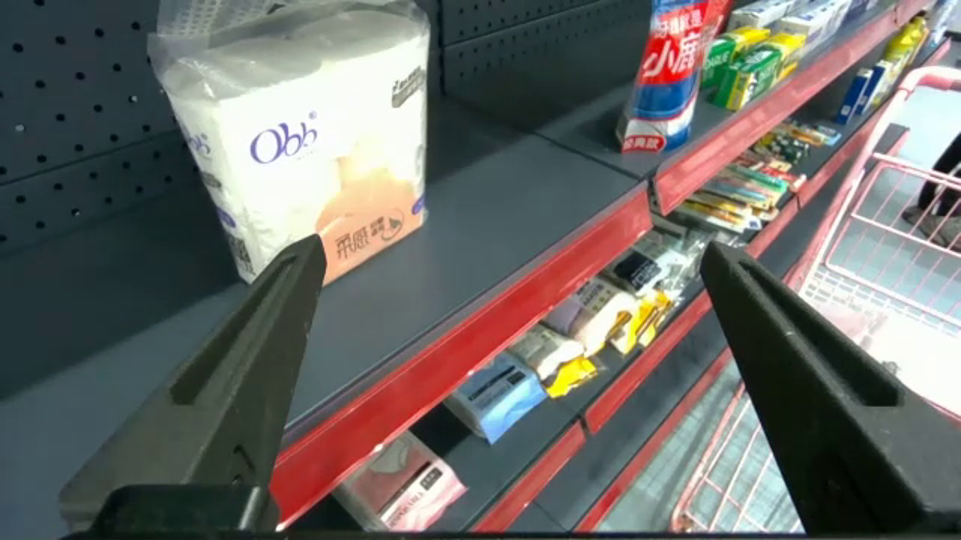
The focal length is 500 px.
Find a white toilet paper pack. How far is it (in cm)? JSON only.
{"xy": [298, 98], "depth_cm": 28.1}
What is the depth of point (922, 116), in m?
2.37
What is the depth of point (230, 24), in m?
0.27
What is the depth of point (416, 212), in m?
0.41
